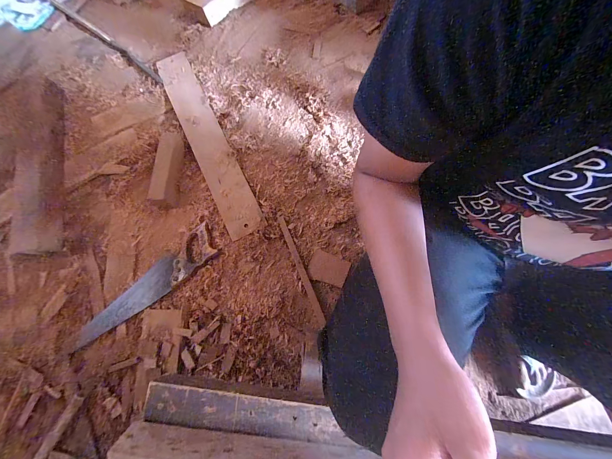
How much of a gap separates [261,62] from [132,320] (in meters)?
0.946

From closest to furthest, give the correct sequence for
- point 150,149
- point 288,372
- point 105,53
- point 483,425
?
point 483,425, point 288,372, point 150,149, point 105,53

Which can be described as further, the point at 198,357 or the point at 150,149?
the point at 150,149

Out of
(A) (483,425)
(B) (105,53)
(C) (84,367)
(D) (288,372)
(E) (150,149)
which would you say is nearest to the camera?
(A) (483,425)

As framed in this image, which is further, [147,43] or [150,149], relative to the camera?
[147,43]

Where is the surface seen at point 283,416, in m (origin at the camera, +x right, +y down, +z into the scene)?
(-0.035, 0.287, 0.400)

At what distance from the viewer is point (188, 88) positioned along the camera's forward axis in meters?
0.912

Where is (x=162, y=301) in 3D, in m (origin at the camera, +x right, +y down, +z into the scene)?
(-0.402, 0.202, 0.728)

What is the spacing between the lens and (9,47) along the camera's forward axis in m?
0.949

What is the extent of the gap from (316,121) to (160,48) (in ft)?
2.205

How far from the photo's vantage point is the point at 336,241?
30.53 inches

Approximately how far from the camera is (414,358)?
24.3 cm

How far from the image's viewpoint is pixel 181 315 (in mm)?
703

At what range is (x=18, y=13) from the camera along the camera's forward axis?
3.211 ft

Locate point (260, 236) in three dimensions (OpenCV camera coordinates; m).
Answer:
(-0.135, 0.021, 0.776)

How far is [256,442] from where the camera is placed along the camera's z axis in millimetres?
377

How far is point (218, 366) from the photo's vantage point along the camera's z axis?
2.167 feet

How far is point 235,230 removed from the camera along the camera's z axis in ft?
2.573

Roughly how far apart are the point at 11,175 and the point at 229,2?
92.6 centimetres

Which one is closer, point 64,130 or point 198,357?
point 198,357

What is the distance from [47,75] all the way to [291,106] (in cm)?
88.8

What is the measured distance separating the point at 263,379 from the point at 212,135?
74.8 centimetres

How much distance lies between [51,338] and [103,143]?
0.612 meters
